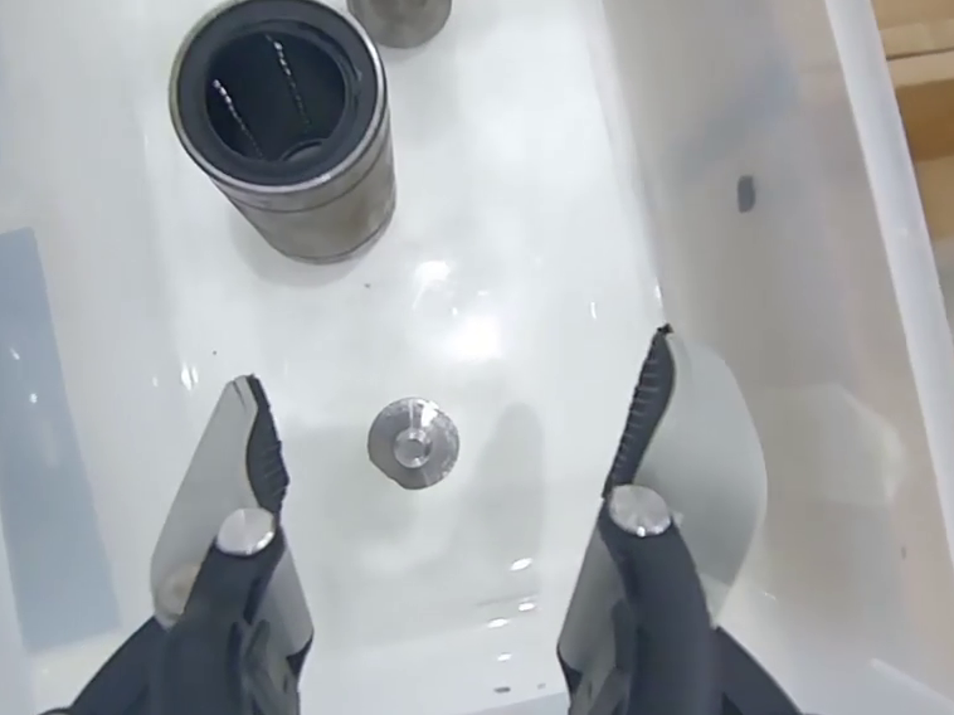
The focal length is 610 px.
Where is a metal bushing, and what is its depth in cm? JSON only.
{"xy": [278, 88], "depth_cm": 16.2}
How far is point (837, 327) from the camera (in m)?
0.138
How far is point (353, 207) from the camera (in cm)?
16.4
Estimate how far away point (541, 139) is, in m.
0.215
